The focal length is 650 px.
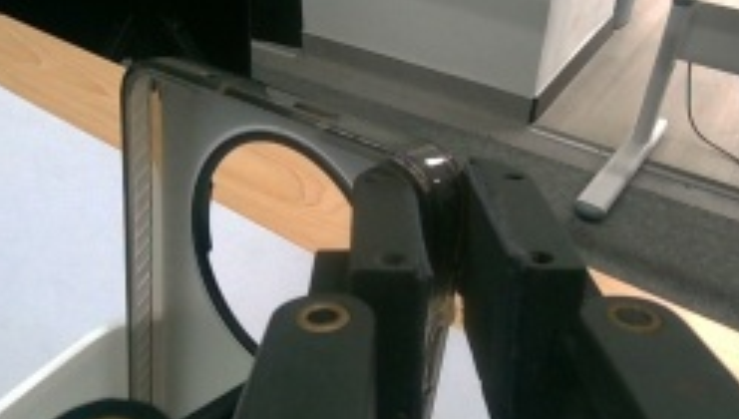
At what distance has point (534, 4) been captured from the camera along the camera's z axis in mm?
1550

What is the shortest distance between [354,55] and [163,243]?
6.013 feet

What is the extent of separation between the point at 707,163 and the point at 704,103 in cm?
32.1

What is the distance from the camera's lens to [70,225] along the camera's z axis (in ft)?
1.130

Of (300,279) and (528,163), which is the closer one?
(300,279)

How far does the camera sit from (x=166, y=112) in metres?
0.127

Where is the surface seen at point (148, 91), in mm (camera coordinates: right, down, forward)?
(-42, -23, 125)

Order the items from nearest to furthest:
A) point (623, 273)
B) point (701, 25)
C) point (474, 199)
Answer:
1. point (474, 199)
2. point (623, 273)
3. point (701, 25)

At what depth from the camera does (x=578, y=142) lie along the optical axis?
1670mm

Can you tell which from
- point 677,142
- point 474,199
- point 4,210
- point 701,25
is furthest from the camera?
point 677,142

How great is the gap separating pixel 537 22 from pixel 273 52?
857 millimetres

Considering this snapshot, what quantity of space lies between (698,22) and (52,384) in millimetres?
1566

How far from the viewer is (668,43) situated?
4.799 feet

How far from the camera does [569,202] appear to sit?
4.805ft

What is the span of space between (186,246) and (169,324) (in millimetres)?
27

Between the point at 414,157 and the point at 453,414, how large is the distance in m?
0.199

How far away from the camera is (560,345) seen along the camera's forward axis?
0.248ft

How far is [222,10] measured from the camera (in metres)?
1.414

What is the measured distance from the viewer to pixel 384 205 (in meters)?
0.088

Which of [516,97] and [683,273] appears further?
[516,97]

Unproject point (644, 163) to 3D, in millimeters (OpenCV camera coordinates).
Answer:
(678, -115, 1584)

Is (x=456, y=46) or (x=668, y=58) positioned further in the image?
(x=456, y=46)

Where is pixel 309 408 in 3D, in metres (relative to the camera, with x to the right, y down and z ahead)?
(-0.005, 0.017, 0.057)
